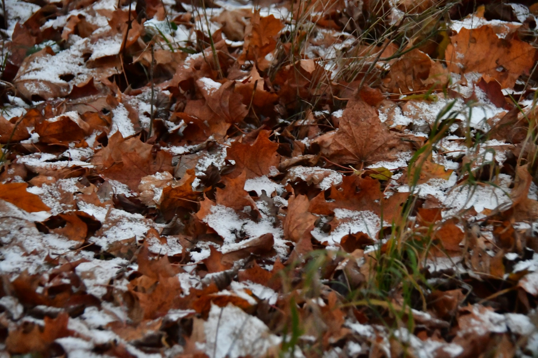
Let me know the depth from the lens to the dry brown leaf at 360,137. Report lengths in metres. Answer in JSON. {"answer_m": 0.788}
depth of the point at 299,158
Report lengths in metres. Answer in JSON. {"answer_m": 0.795}
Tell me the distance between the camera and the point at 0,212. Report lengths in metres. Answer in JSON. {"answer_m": 0.688}
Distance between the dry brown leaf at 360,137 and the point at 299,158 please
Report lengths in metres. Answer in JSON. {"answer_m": 0.093}
